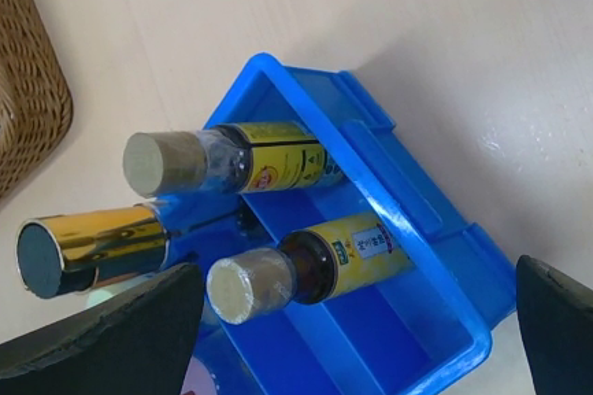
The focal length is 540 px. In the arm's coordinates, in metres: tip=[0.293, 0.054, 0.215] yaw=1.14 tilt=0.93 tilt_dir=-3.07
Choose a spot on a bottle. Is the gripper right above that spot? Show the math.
Bottle: pixel (323, 261)
Where the gripper would land: (547, 209)
Gap right in the image ≈ -0.074 m
Gap up in the image ≈ -0.017 m
Image right, in the arm's axes = (cos(yaw), sin(yaw)) = (cos(1.14), sin(1.14)) = (0.418, 0.909)
Image up, in the arm's axes = (-sin(yaw), cos(yaw)) = (-0.909, 0.418)
Move = gap right × image right + gap up × image up = -0.074 × (0.418, 0.909) + (-0.017) × (-0.909, 0.418) = (-0.015, -0.074) m
New position = tip + move = (0.293, 0.054) + (-0.015, -0.074) = (0.278, -0.020) m
Length of the move = √((-0.015)² + (-0.074)²) = 0.076 m
Lined up (within 0.02 m)? 0.076 ≥ 0.02, so no
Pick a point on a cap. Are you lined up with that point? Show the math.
Cap: pixel (251, 284)
Where the gripper would land: (547, 209)
Gap right in the image ≈ -0.074 m
Gap up in the image ≈ -0.019 m
Image right, in the arm's axes = (cos(yaw), sin(yaw)) = (cos(1.14), sin(1.14)) = (0.418, 0.909)
Image up, in the arm's axes = (-sin(yaw), cos(yaw)) = (-0.909, 0.418)
Move = gap right × image right + gap up × image up = -0.074 × (0.418, 0.909) + (-0.019) × (-0.909, 0.418) = (-0.014, -0.075) m
New position = tip + move = (0.293, 0.054) + (-0.014, -0.075) = (0.279, -0.021) m
Length of the move = √((-0.014)² + (-0.075)²) = 0.076 m
Lined up (within 0.02 m)? 0.076 ≥ 0.02, so no
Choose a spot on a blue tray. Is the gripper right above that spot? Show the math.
Blue tray: pixel (338, 369)
Where the gripper would land: (547, 209)
Gap right in the image ≈ -0.146 m
Gap up in the image ≈ -0.122 m
Image right, in the arm's axes = (cos(yaw), sin(yaw)) = (cos(1.14), sin(1.14)) = (0.418, 0.909)
Image up, in the arm's axes = (-sin(yaw), cos(yaw)) = (-0.909, 0.418)
Move = gap right × image right + gap up × image up = -0.146 × (0.418, 0.909) + (-0.122) × (-0.909, 0.418) = (0.050, -0.184) m
New position = tip + move = (0.293, 0.054) + (0.050, -0.184) = (0.343, -0.130) m
Length of the move = √(0.050² + (-0.184)²) = 0.191 m
Lined up (within 0.02 m)? 0.191 ≥ 0.02, so no
